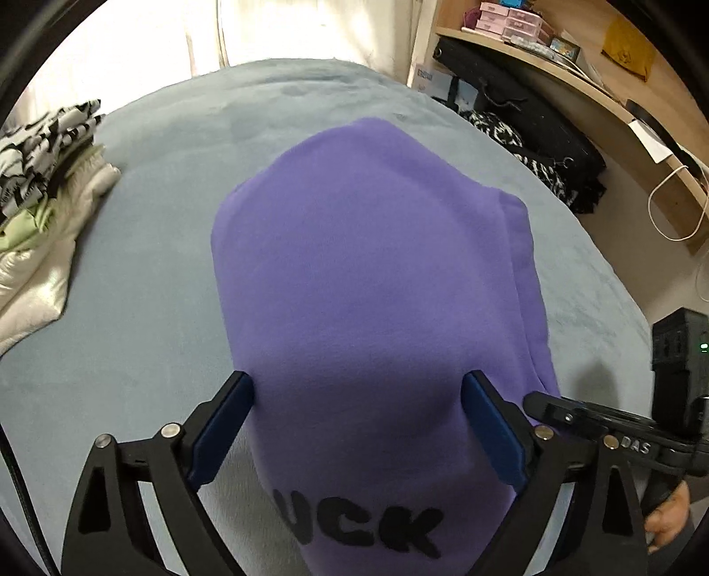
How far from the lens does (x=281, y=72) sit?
585mm

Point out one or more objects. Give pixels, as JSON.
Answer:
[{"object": "purple sweatshirt", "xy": [368, 266]}]

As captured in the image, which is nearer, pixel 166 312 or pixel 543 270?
pixel 166 312

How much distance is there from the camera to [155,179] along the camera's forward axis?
0.939 feet

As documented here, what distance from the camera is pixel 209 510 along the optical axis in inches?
4.51

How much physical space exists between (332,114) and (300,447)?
517mm

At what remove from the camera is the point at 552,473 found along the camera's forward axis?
46 millimetres

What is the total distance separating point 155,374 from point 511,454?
0.719ft

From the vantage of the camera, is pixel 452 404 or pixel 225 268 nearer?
pixel 452 404

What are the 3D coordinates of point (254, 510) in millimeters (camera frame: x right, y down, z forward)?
(-60, 128, 122)

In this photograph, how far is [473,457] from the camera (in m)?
0.101

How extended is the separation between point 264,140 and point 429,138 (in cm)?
28.2

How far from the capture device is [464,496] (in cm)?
9.8

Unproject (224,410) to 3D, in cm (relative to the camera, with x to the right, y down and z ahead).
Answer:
(-4.6, 3.9, 8.4)

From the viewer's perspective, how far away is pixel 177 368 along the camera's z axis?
0.166 m

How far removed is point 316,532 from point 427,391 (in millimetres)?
94

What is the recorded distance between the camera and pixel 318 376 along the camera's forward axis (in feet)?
0.357

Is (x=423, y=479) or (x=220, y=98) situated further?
(x=220, y=98)
